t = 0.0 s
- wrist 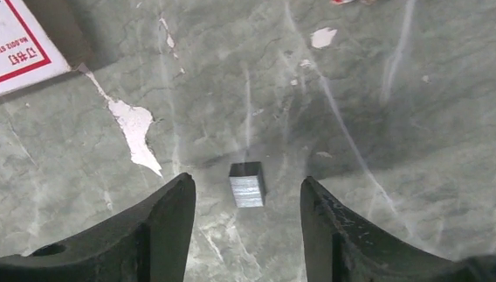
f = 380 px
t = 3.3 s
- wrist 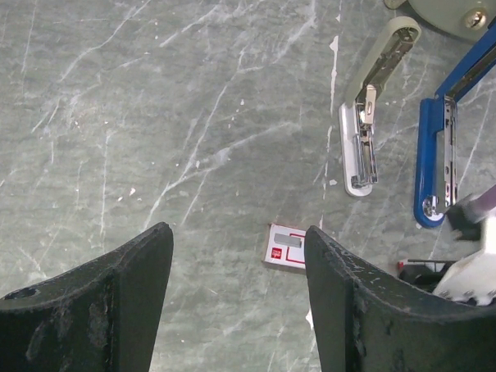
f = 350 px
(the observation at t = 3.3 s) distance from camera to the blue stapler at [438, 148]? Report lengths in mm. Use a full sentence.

From the lens, the blue stapler at [438, 148] is about 392 millimetres away.

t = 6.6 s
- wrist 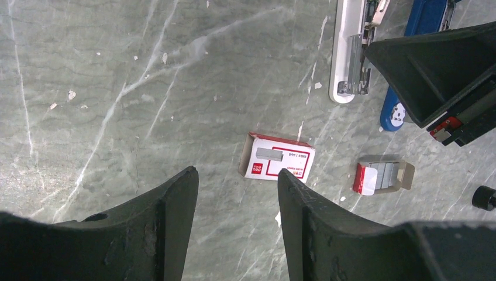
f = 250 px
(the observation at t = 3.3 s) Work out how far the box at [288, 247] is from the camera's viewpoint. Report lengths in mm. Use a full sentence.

The box at [288, 247] lies at roughly 342 millimetres from the camera.

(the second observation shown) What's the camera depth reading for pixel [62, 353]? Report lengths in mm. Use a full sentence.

Pixel [62, 353] appears at a camera distance of 63 millimetres.

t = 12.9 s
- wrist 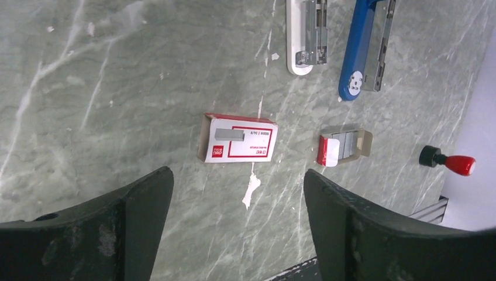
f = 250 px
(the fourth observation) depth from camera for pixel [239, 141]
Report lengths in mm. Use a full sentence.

From where the picture was taken, pixel [239, 141] is about 214 millimetres away.

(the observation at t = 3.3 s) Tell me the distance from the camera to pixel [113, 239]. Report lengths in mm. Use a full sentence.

From where the picture was taken, pixel [113, 239] is about 325 millimetres away.

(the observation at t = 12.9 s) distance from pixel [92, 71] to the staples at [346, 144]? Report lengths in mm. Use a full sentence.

Measured point to point, pixel [92, 71] and the staples at [346, 144] are 282 millimetres apart.

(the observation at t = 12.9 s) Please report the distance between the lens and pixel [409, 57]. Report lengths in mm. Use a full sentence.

Pixel [409, 57] lies at roughly 368 millimetres from the camera.

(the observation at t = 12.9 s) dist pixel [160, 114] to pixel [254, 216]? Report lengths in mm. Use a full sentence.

The actual distance between pixel [160, 114] and pixel [254, 216] is close to 149 millimetres.

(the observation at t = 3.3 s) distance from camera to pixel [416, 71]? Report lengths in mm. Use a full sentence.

Measured from the camera, pixel [416, 71] is 431 millimetres away.

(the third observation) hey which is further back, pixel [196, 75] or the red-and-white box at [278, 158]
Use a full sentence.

Out of pixel [196, 75] and the red-and-white box at [278, 158], the one further from the camera is the red-and-white box at [278, 158].

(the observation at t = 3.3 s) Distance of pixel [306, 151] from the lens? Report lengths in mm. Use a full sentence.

Measured from the camera, pixel [306, 151] is 381 millimetres away.

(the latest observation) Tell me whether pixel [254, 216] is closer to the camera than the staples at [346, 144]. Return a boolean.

True

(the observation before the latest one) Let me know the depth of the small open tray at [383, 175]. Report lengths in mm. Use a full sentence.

The picture puts the small open tray at [383, 175] at a depth of 314 millimetres.

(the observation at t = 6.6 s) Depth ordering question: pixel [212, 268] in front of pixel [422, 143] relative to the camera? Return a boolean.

True

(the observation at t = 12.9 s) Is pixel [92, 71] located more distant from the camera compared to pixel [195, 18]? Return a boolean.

False

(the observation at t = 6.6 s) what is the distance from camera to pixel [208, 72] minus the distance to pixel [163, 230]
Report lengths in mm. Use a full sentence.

The depth of pixel [208, 72] exceeds that of pixel [163, 230] by 115 millimetres.

